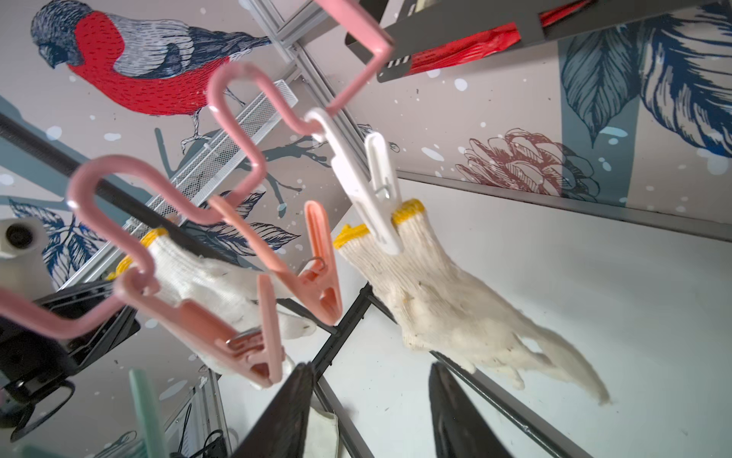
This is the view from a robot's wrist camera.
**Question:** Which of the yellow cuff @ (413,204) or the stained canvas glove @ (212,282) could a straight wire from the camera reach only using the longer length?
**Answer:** the stained canvas glove

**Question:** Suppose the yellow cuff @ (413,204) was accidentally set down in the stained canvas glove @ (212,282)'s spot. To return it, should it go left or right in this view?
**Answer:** right

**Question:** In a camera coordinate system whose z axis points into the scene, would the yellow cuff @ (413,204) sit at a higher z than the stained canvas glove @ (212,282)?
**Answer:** no

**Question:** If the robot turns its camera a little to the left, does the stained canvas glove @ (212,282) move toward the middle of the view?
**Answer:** yes

